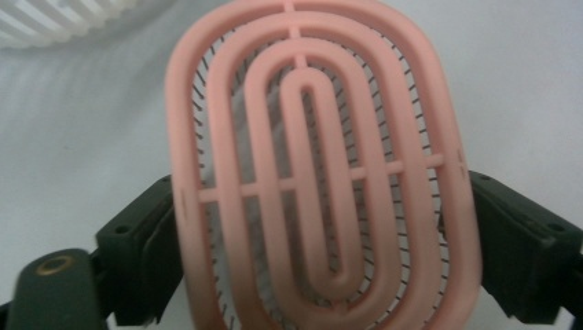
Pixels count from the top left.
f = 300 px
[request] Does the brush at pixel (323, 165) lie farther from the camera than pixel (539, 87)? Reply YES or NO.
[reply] NO
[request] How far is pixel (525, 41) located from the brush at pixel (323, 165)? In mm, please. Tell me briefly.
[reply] Close to 117 millimetres.
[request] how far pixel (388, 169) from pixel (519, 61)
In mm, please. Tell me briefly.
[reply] ~100 millimetres
